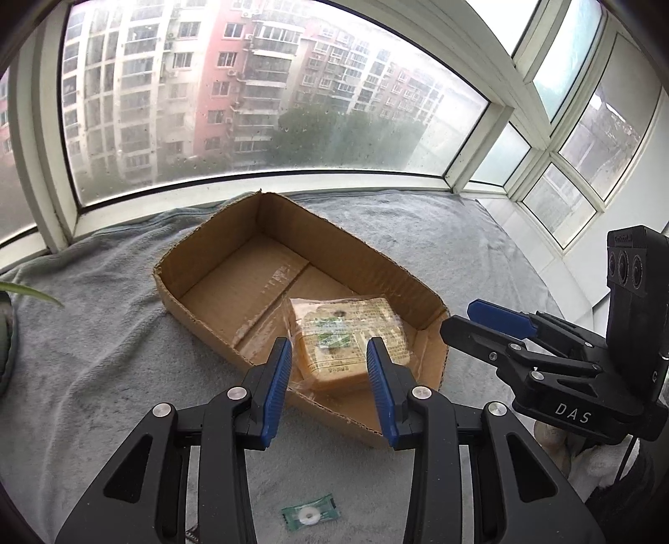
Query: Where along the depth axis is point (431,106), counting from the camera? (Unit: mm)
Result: 409 millimeters
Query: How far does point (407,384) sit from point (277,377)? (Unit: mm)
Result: 45 millimeters
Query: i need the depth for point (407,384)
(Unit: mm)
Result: 81 millimeters
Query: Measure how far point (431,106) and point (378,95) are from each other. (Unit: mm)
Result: 150 millimeters
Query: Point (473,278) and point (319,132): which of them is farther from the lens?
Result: Point (473,278)
